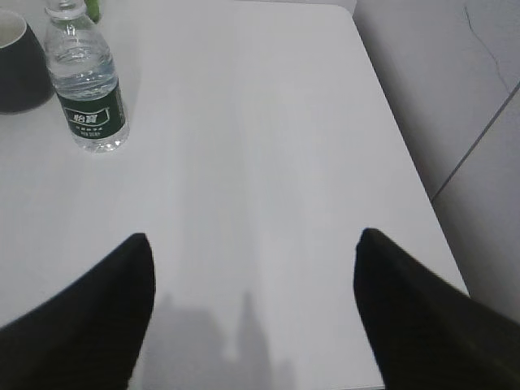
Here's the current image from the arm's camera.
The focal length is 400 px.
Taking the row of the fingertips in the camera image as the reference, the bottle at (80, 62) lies above it.
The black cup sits 40.0 centimetres from the gripper's fingertips.
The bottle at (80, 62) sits 29.2 centimetres from the gripper's fingertips.
